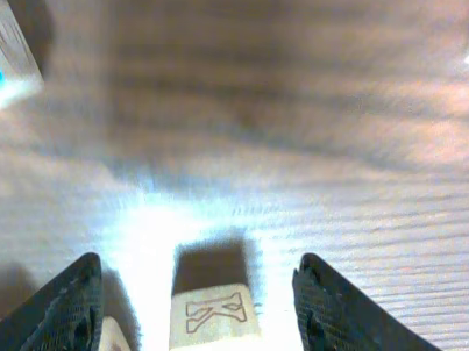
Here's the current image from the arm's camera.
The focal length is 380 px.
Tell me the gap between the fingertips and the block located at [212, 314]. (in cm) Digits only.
4.1
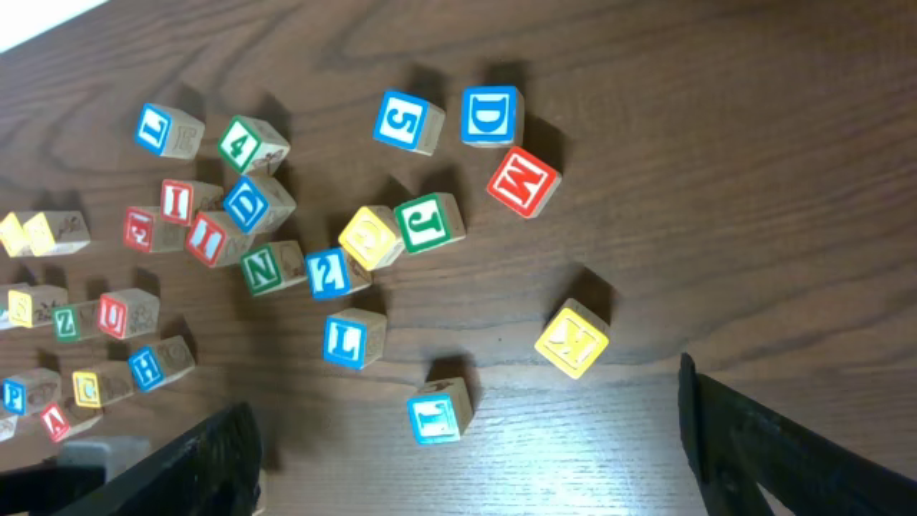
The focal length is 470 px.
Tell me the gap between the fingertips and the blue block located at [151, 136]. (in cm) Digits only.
35.5
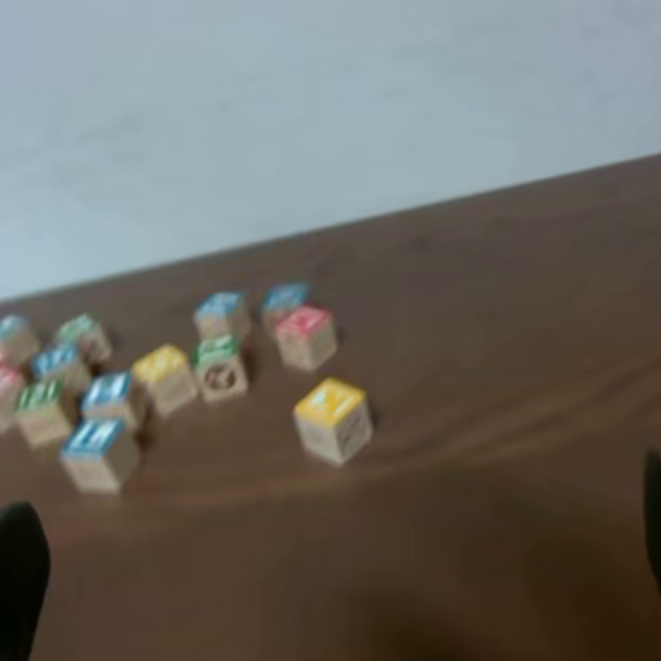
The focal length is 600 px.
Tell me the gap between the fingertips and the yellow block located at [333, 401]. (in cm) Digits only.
24.2
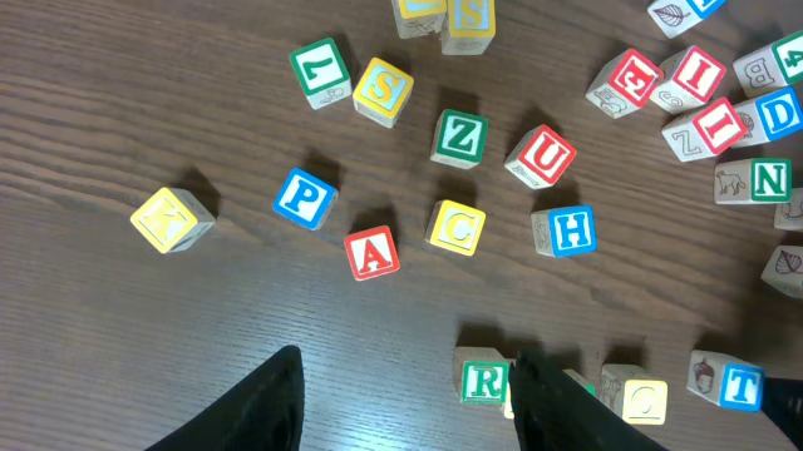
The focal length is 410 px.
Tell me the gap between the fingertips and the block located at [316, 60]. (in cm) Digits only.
21.5
